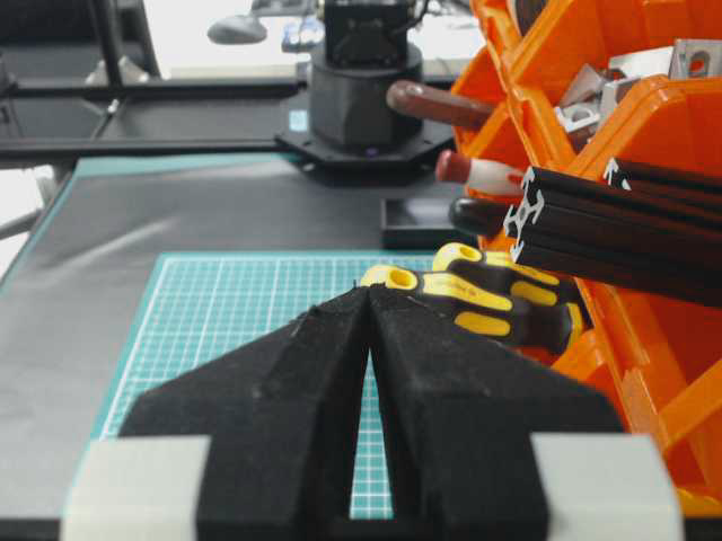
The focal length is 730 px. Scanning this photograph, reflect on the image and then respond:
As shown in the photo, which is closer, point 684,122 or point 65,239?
point 684,122

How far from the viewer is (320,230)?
25.46 inches

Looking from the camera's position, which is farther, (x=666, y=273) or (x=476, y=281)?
(x=476, y=281)

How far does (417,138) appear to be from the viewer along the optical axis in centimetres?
73.9

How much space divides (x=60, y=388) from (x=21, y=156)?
385mm

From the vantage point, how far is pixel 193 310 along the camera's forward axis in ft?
1.83

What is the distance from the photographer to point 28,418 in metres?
0.48

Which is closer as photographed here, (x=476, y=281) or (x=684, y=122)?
(x=684, y=122)

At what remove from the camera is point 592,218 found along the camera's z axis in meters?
0.19

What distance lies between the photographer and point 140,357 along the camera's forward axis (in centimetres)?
52.1

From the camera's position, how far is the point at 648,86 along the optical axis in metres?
0.22

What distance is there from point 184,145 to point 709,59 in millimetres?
600

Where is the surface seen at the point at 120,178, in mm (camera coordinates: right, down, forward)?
(-234, -102, 726)

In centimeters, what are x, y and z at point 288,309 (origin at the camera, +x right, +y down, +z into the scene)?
(-5.2, 2.1, 55.7)

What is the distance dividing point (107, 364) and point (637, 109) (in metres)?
0.41

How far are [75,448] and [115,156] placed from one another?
39.6cm

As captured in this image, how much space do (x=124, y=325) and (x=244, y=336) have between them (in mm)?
95

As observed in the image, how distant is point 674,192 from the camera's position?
0.21 m

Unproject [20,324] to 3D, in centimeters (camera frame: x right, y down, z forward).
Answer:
(-25.6, 3.3, 55.9)

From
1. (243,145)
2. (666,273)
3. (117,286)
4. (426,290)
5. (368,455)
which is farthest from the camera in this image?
(243,145)

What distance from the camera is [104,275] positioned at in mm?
604

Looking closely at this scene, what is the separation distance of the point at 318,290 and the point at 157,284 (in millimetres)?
130

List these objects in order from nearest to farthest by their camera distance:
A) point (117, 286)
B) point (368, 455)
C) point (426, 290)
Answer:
1. point (426, 290)
2. point (368, 455)
3. point (117, 286)
